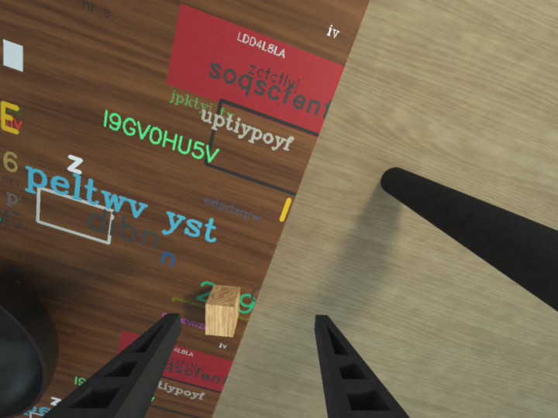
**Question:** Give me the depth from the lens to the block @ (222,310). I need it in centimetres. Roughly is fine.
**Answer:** Approximately 22 cm.

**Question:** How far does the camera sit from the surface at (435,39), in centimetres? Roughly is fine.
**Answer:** I'd estimate 73 cm.

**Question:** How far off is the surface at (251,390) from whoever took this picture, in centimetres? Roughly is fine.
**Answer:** The surface at (251,390) sits about 119 cm away.

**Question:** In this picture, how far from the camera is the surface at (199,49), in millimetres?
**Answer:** Roughly 179 mm from the viewpoint.

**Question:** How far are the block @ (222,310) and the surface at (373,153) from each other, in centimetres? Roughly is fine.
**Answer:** My estimate is 76 cm.

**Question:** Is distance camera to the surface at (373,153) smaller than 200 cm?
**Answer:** Yep

